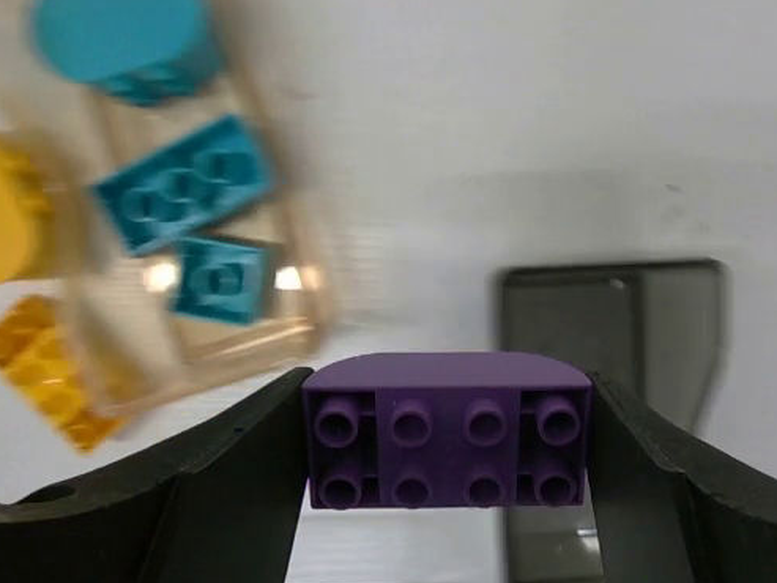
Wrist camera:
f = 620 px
Operator: I'm curious how wide the purple lego is.
(A) 13 cm (B) 7 cm (C) 2 cm (D) 3 cm
Robot: D
Operator: What depth does the camera see the purple rounded brick at <558, 421> at?
(A) 13 cm (B) 2 cm (C) 4 cm (D) 8 cm
Robot: A
Operator: At what distance from the camera does the purple lego appear?
(A) 6 cm (B) 13 cm (C) 4 cm (D) 9 cm
Robot: B
Operator: How far are the purple rounded brick at <558, 421> and the purple lego at <412, 429> from each other?
(A) 3 cm (B) 1 cm (C) 2 cm
Robot: A
